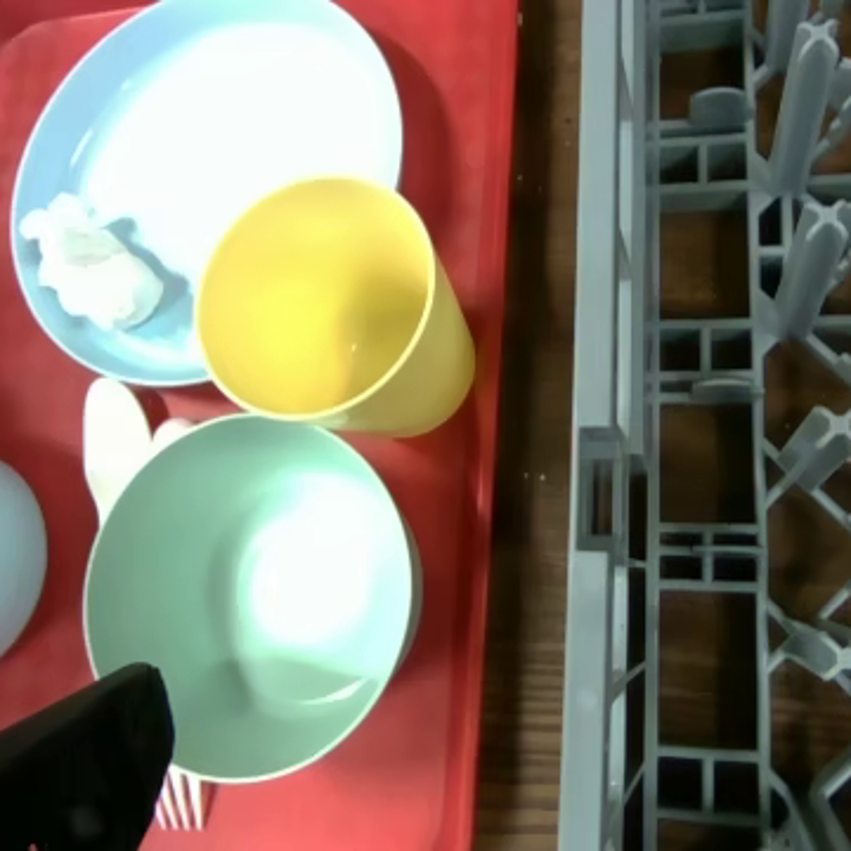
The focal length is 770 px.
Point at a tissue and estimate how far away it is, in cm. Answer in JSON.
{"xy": [107, 287], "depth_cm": 31.6}
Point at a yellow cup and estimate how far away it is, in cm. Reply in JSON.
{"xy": [329, 315], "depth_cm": 27.6}
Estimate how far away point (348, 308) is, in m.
0.281
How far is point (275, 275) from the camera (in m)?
0.250
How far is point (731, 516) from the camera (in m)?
0.269
